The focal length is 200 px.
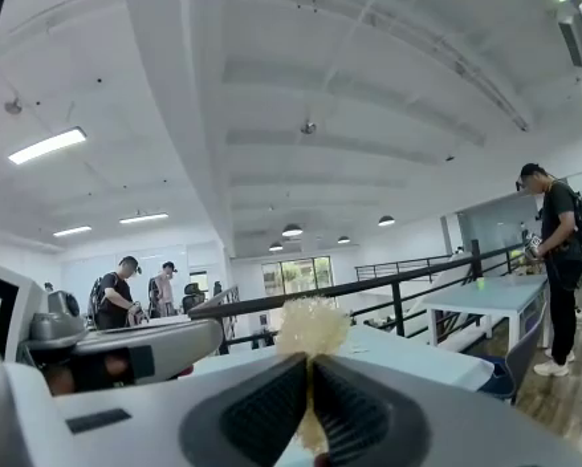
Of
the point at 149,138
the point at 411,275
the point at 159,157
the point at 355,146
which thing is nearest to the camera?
the point at 411,275

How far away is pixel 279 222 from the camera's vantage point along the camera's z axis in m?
6.685

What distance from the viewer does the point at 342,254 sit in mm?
6614

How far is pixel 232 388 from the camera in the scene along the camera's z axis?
6.1cm

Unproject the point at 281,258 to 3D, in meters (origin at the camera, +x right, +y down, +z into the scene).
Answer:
(-0.312, 0.796, 6.495)

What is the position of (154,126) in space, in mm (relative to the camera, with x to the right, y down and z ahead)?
(-2200, -1743, 2793)

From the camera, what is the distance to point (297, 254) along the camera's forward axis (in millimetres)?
6527

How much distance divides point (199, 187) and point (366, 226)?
568.5 cm

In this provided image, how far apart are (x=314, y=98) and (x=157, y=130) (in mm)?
2538

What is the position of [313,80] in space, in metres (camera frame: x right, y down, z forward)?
(0.250, -2.042, 2.356)

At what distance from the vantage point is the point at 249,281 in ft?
20.742

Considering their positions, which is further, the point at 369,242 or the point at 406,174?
the point at 369,242

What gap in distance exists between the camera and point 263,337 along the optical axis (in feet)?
3.848

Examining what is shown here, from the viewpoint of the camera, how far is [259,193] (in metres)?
5.263

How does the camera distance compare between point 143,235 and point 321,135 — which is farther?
point 143,235

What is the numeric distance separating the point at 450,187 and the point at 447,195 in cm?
22.4

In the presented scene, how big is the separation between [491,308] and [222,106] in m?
3.701

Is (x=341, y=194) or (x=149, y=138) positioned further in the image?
(x=341, y=194)

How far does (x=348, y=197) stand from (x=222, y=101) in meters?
4.499

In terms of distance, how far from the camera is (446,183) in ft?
14.462

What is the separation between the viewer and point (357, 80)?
93.96 inches

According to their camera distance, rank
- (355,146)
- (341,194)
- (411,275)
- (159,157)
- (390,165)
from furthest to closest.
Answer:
(341,194)
(390,165)
(355,146)
(159,157)
(411,275)

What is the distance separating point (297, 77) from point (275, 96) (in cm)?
44.9
